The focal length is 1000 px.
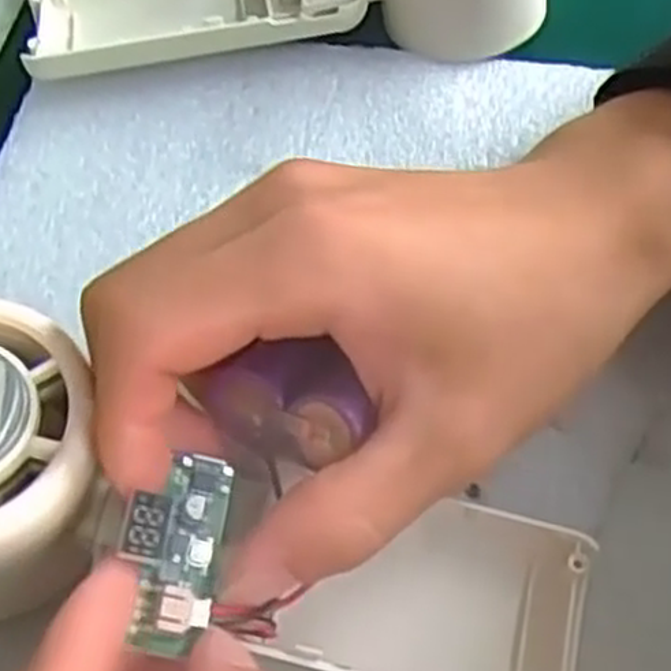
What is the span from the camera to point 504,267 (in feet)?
0.658

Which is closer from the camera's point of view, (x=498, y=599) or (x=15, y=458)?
(x=15, y=458)

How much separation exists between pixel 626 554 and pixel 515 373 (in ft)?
0.220

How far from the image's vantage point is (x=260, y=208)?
20.2 cm

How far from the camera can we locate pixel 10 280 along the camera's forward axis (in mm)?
286

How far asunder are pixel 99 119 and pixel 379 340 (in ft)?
0.526

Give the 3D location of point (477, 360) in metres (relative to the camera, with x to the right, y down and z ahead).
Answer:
(0.028, 0.005, 0.197)

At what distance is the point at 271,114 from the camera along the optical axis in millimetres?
311

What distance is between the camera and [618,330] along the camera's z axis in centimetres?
21.7

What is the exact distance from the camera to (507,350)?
7.84 inches

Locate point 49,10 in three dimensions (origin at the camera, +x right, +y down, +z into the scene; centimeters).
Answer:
(-9.3, -10.6, 32.6)

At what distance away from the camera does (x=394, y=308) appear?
19.1 cm

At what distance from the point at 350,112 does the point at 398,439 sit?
141 millimetres

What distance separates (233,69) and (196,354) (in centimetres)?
15.6

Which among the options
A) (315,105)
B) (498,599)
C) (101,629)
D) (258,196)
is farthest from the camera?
(315,105)

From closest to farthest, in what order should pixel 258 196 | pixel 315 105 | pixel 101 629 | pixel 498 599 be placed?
pixel 101 629 < pixel 258 196 < pixel 498 599 < pixel 315 105

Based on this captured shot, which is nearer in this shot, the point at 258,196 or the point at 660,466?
the point at 258,196

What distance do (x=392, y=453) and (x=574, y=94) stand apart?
160mm

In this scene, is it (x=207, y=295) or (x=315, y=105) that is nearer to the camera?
(x=207, y=295)

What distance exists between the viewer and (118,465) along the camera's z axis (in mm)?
198

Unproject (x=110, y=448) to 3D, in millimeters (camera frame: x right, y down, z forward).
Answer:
(-43, 21, 197)

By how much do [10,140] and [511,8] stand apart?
16.1 centimetres

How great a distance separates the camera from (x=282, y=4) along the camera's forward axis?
0.316 meters
